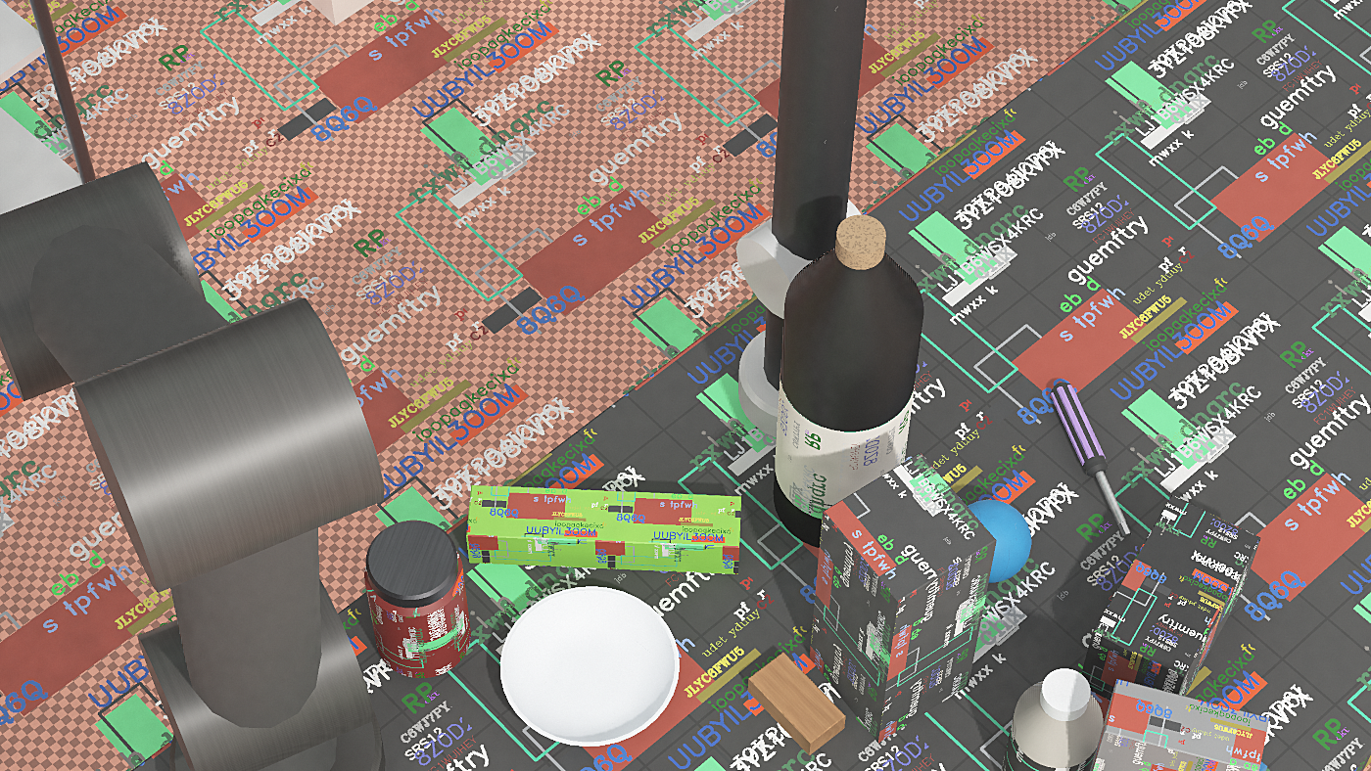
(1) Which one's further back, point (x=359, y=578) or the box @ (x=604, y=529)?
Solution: Point (x=359, y=578).
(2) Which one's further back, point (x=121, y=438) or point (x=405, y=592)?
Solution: Point (x=405, y=592).
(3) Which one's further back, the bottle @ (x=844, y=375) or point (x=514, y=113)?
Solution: Point (x=514, y=113).
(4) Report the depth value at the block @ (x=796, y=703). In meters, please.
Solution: Roughly 1.87 m.
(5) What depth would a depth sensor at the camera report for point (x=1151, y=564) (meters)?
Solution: Roughly 1.86 m.
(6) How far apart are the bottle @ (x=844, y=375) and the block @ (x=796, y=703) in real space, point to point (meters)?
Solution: Roughly 0.24 m.
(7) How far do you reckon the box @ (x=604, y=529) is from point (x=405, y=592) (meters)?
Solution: Roughly 0.17 m.
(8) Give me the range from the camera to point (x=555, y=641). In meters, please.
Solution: Roughly 1.91 m.
